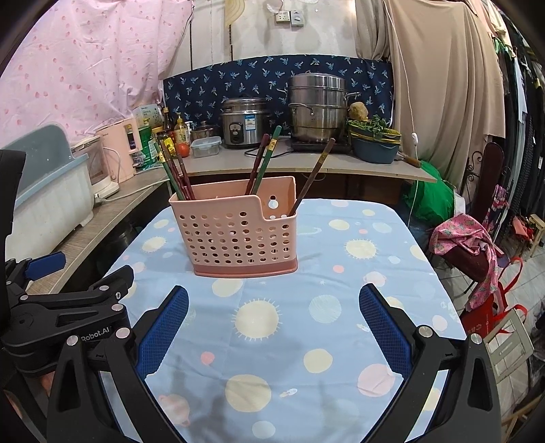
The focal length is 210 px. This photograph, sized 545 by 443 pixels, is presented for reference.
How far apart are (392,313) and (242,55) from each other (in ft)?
4.867

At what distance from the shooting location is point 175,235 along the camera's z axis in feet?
1.523

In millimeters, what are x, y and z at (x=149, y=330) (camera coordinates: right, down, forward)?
(-52, 42, 69)

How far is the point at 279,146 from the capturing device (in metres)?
0.995

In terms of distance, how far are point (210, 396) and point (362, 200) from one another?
35.95 inches

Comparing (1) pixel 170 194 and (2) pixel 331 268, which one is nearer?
(2) pixel 331 268

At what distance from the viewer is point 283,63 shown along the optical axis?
93.4cm

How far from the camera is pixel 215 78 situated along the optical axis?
1006 millimetres

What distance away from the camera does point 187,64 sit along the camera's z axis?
101.0 centimetres

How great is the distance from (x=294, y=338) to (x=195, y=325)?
0.142 m

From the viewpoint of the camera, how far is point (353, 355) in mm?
216

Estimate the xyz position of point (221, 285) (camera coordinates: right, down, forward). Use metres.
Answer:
(-0.086, 0.093, 0.332)

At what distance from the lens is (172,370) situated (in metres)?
0.205

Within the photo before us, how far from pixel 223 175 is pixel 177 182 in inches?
21.25

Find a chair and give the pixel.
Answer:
[470, 262]

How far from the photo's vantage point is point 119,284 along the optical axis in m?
0.113

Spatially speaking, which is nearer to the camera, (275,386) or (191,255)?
(275,386)

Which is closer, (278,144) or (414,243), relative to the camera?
(414,243)
